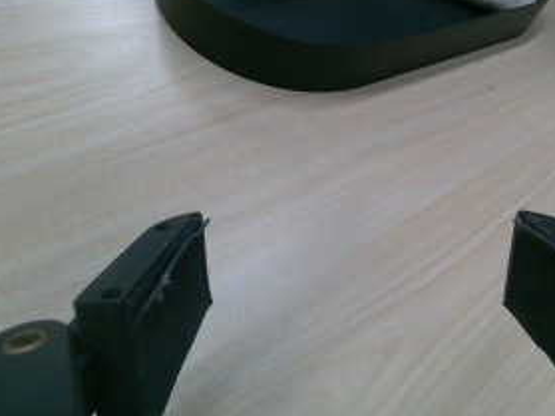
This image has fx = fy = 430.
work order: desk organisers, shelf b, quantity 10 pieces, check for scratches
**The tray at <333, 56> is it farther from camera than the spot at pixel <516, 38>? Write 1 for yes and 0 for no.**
0

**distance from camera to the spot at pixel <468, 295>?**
6.6 inches

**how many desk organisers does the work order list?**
10 pieces

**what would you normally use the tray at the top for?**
holding or carrying small items

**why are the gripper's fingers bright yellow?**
they aren't yellow, they're black

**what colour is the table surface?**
it's a pale beige, light wood colour.

